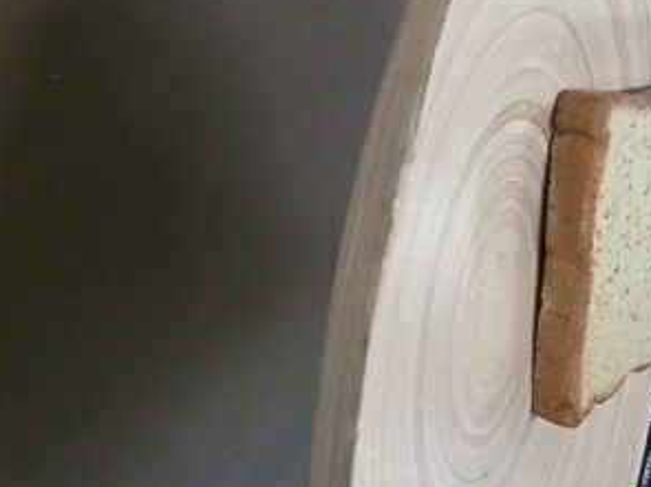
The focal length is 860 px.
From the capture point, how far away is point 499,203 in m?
0.23

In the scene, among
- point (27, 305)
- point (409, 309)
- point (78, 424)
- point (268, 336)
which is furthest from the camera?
point (268, 336)

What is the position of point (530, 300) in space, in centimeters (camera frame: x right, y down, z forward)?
(6.5, 1.8, 26.6)

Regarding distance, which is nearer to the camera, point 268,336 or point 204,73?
point 204,73

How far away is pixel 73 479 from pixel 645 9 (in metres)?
0.24

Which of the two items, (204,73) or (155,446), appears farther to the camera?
(155,446)

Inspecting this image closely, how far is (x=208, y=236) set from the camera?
0.970 ft

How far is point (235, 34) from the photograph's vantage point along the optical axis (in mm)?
284

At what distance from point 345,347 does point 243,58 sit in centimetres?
17.5

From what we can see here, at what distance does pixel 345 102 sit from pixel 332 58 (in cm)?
2.5

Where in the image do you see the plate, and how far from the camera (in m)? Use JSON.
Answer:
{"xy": [471, 278], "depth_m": 0.225}

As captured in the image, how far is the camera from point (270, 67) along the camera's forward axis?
30.6cm

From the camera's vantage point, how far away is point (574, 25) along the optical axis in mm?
245

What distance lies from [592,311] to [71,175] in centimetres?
16.2

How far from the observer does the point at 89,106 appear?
23.4cm

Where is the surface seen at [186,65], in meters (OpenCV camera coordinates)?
(-0.042, -0.055, 0.265)

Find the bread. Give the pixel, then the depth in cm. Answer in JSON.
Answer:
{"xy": [647, 245], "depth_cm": 28.5}

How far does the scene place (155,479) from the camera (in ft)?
0.99

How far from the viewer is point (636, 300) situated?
28.8 cm
